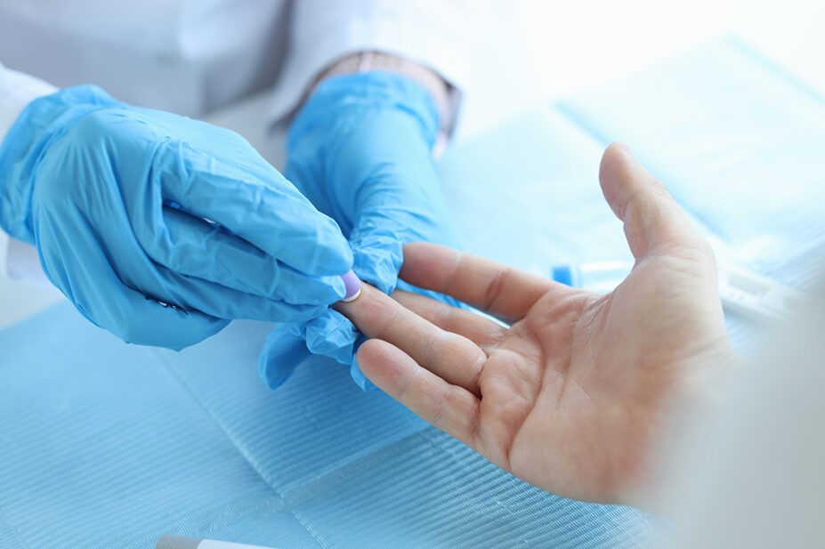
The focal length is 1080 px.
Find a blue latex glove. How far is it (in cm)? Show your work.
Pixel: (363, 194)
Opposite edges: (275, 386), (390, 74)
Size in pixels = √((390 − 275)² + (386 − 74)²) = 333 px
True size ≈ 17.0 cm
Depth = focal length × true size / size in pixels = 1080 × 17.0 / 333 = 55.1 cm
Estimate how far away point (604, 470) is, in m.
0.424
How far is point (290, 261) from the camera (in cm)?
43.1
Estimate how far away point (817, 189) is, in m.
0.592
